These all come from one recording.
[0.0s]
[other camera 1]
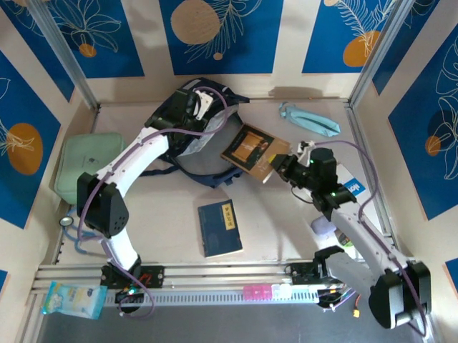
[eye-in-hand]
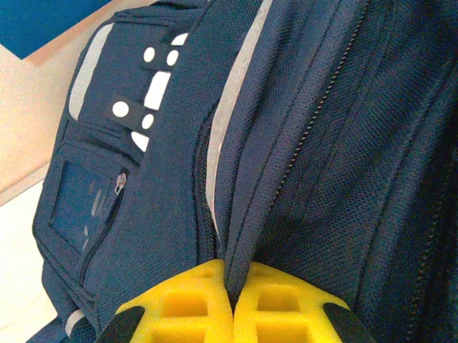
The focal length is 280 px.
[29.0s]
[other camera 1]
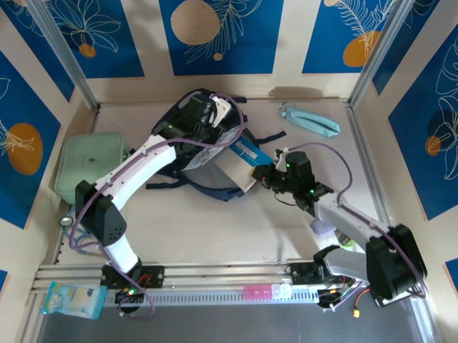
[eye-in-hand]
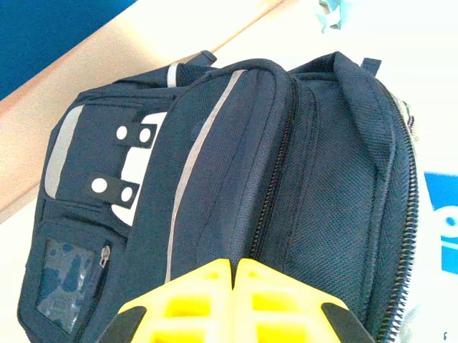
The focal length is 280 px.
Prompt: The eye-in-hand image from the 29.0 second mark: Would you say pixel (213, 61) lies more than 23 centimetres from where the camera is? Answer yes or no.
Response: Yes.

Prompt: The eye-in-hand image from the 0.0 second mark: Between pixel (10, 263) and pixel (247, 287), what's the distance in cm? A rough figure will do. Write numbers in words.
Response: Forty-five centimetres.

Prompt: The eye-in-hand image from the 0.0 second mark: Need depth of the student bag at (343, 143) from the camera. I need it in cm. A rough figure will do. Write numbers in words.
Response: Seven centimetres.

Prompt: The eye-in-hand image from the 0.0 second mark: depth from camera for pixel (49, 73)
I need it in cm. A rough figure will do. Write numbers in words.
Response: Thirty-five centimetres.

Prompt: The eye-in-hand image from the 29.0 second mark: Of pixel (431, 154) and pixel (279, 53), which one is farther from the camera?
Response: Pixel (279, 53).

